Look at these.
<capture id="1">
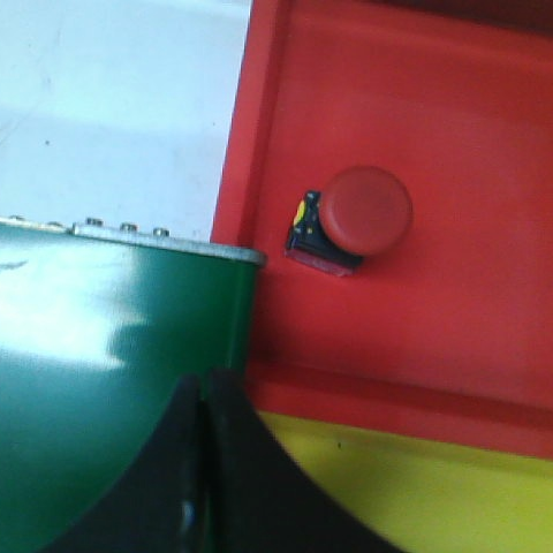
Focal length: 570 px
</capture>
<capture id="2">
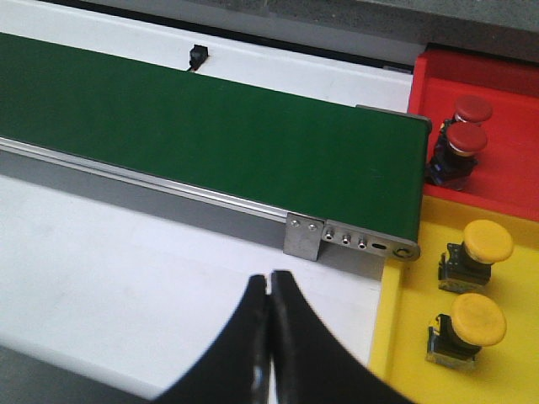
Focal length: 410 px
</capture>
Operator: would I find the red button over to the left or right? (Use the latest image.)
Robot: right
